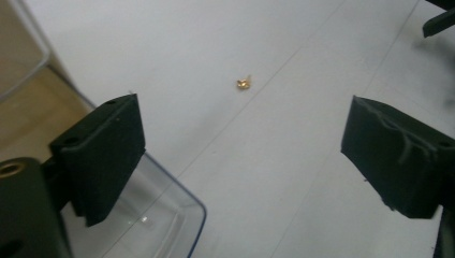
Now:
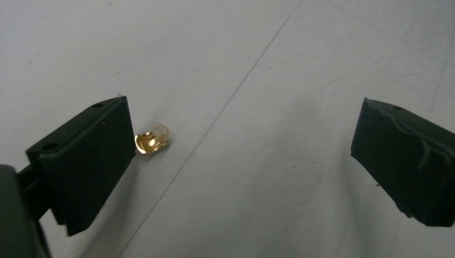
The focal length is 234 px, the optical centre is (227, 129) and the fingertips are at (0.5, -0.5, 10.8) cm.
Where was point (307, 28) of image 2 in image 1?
[311, 55]
